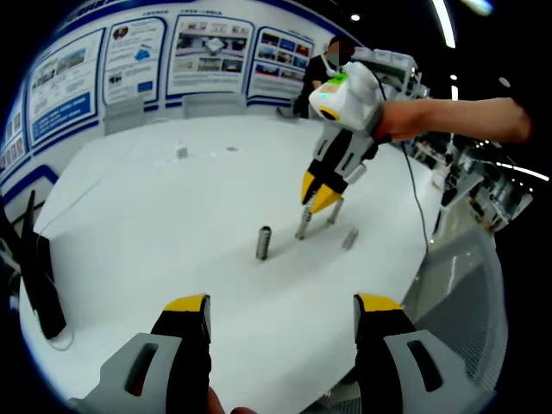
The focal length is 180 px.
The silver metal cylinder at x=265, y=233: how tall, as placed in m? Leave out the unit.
0.06

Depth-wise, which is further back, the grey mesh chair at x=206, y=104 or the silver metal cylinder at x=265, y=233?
grey mesh chair

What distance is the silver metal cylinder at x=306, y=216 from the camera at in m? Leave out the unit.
0.27

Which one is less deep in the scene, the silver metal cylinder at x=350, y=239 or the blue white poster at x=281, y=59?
silver metal cylinder

